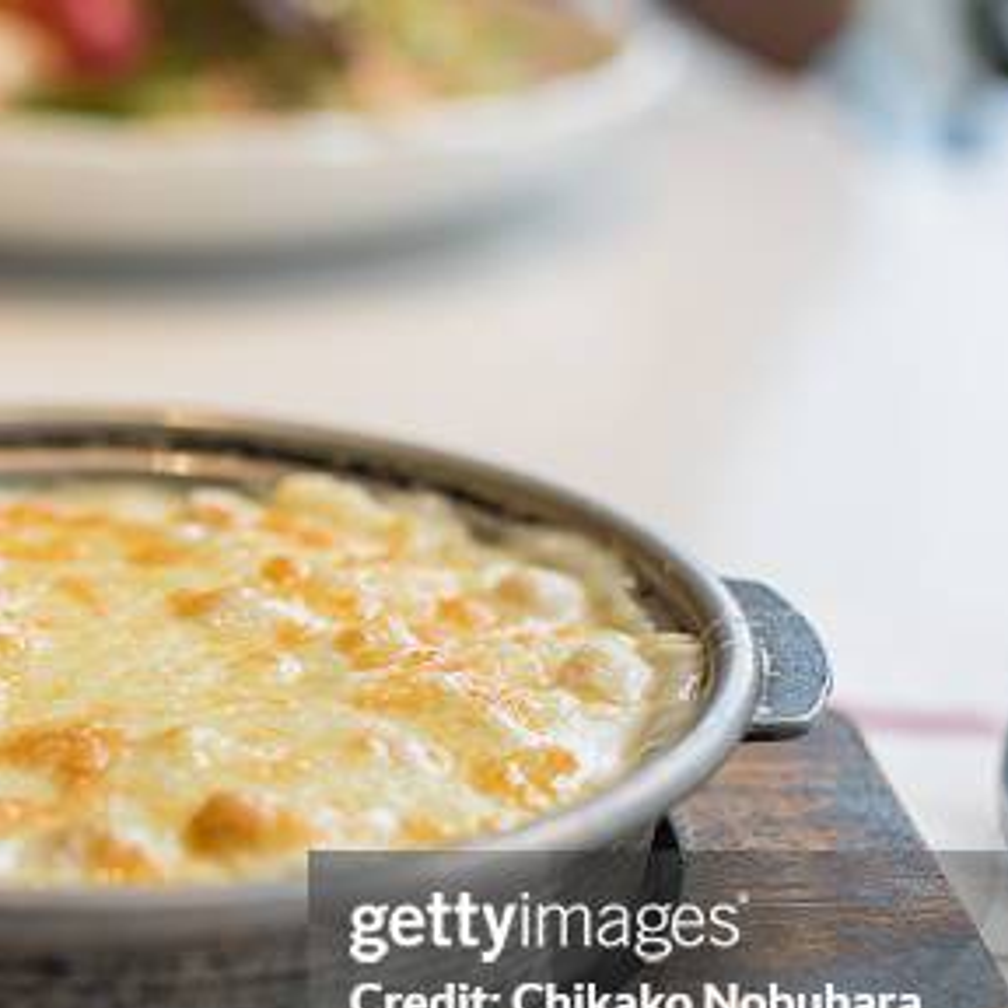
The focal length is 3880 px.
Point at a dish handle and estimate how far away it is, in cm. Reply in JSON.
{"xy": [782, 663], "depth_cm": 55.4}
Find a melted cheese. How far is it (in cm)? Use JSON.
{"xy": [82, 677], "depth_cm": 55.1}
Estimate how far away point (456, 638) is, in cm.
56.7
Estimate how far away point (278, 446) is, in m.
0.636
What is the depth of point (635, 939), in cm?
53.9
